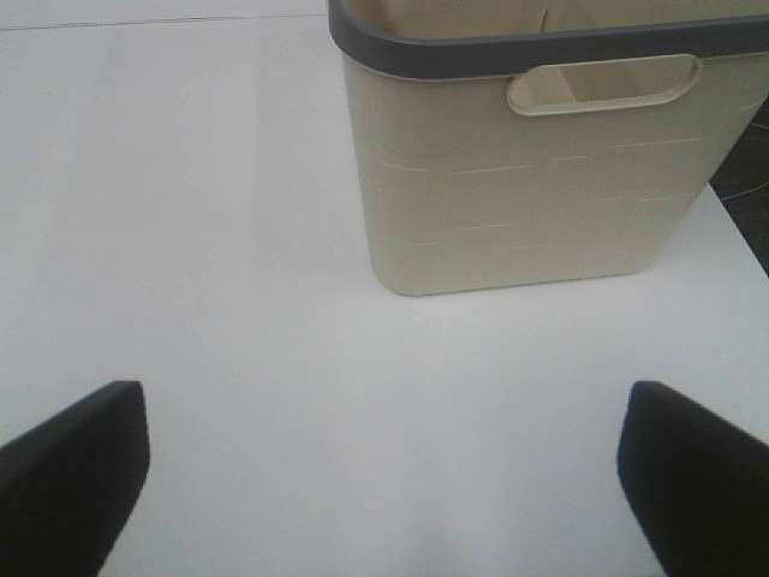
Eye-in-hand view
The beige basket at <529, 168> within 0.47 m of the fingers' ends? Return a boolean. True
